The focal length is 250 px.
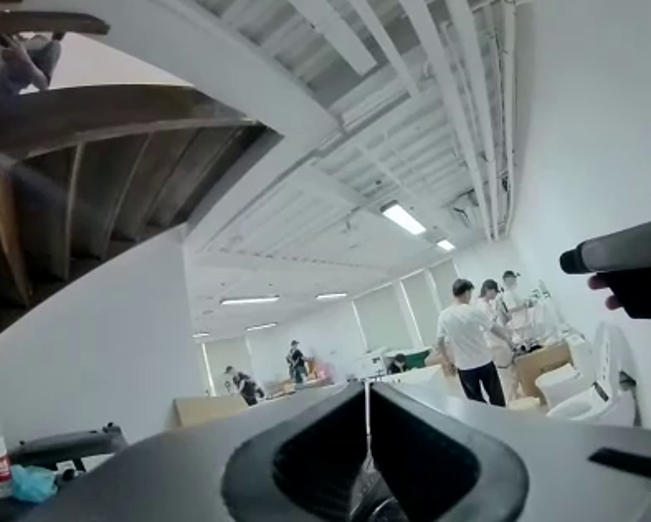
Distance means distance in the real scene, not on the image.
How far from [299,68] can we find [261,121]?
37.5cm

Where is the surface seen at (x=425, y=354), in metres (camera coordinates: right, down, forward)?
(1.993, 1.925, 4.613)

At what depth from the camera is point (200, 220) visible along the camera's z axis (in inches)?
73.79

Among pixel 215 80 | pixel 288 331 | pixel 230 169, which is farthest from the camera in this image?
pixel 288 331

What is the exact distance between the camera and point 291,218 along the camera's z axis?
2738mm

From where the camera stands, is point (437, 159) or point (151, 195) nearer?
point (151, 195)

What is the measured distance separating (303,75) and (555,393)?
133.27 inches

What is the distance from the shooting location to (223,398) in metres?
1.73

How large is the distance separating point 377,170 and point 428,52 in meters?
1.42

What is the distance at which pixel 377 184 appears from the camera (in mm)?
2476

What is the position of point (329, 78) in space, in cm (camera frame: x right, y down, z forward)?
(-0.7, -104.2, 125.0)

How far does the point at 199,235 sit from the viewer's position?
2.04 m

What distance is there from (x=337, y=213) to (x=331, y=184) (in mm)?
796

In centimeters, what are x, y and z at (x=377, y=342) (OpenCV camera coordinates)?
(107.2, 174.6, 504.5)

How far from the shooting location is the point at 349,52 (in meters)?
0.84

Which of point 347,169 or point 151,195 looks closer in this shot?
point 151,195

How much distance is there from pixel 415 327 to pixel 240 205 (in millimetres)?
4157

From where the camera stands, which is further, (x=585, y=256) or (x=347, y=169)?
(x=347, y=169)

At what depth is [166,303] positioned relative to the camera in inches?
68.07

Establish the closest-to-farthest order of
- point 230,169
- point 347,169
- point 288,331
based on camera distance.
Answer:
point 230,169 → point 347,169 → point 288,331

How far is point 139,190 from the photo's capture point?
1.19 metres

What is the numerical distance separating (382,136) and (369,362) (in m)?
4.46

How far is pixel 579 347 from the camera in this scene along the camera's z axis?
1679mm
